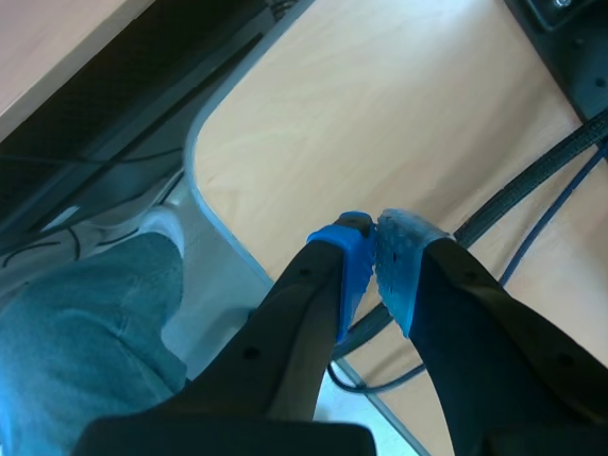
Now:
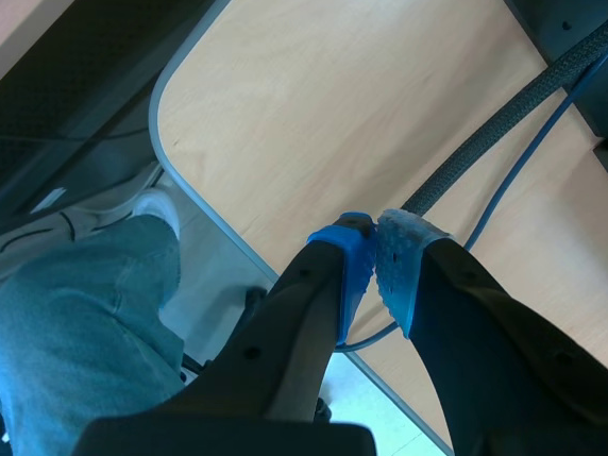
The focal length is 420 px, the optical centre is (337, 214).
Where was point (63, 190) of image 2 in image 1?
[76, 208]
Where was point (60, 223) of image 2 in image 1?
[66, 238]
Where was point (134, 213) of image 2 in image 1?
[140, 230]
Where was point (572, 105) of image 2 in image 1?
[603, 159]
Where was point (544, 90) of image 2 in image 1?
[580, 146]
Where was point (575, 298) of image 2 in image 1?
[598, 348]
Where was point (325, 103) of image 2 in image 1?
[361, 147]
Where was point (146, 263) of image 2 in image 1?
[151, 283]
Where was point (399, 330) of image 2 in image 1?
[421, 374]
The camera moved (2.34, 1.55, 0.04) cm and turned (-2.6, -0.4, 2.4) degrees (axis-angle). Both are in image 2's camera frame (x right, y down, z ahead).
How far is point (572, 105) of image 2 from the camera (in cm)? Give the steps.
Same point in image 1: (603, 159)
Lens distortion: small
Corrected for the turn = (603, 159) rotated by (2.6, 0.4, -2.4) degrees = (606, 128)
Parallax in x = 606 - 572 = 34 px
Pixels from centre = 606 - 337 = 269 px
Depth = (focal length * move right - pixels from centre * move ahead) / parallax = (420 * 2.34 - 269 * 0.04) / 34 = (982.8 - 10.76) / 34 = 972.04 / 34 = 28.6 cm
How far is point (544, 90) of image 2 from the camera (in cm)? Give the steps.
Same point in image 1: (580, 146)
Lens distortion: small
Corrected for the turn = (580, 146) rotated by (2.6, 0.4, -2.4) degrees = (583, 116)
Parallax in x = 583 - 544 = 39 px
Pixels from centre = 583 - 337 = 246 px
Depth = (focal length * move right - pixels from centre * move ahead) / parallax = (420 * 2.34 - 246 * 0.04) / 39 = (982.8 - 9.84) / 39 = 972.96 / 39 = 24.9 cm
